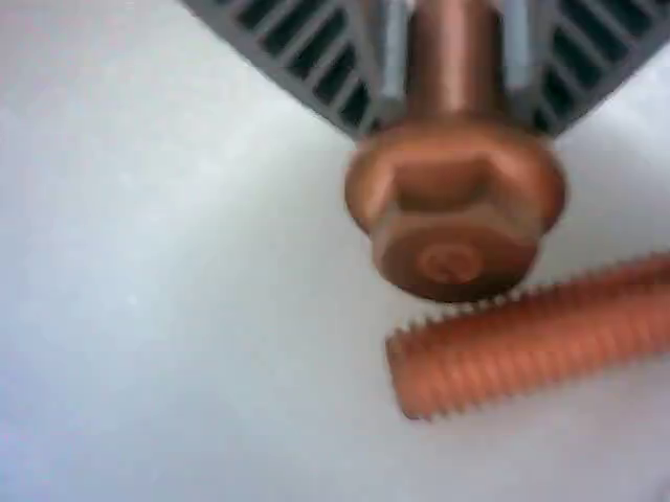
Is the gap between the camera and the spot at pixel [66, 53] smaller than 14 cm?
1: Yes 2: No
1
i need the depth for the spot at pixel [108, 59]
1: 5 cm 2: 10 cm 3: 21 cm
2
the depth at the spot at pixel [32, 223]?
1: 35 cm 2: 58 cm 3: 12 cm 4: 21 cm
3
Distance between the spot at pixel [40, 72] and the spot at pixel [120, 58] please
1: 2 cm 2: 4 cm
1
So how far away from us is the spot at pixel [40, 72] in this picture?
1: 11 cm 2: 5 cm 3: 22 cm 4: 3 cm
1
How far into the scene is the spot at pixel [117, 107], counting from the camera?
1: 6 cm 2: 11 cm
2
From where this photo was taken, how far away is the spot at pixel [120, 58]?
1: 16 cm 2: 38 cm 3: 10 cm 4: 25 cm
3
